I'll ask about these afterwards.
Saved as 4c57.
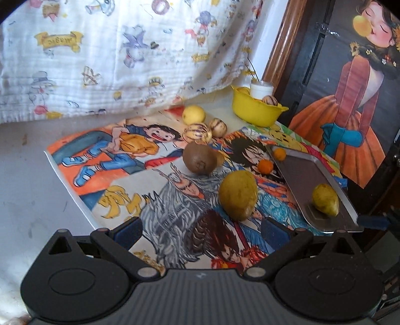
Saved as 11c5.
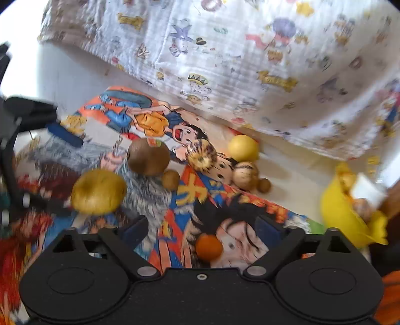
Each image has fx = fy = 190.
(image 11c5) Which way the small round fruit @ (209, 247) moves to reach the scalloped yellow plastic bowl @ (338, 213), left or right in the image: right.
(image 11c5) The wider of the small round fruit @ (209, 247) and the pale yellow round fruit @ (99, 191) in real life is the pale yellow round fruit.
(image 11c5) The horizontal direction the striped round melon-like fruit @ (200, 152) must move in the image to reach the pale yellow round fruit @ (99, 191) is left.
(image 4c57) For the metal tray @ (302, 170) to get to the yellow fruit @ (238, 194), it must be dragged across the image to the left.
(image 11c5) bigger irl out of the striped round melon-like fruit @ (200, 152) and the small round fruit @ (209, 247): the striped round melon-like fruit
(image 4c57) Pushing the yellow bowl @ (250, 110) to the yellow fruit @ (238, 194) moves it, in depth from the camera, closer
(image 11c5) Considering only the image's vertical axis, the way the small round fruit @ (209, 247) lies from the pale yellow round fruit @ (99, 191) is down.
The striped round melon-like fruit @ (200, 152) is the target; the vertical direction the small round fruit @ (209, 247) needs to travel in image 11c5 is up.
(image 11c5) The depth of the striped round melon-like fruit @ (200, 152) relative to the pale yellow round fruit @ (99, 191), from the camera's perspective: farther.
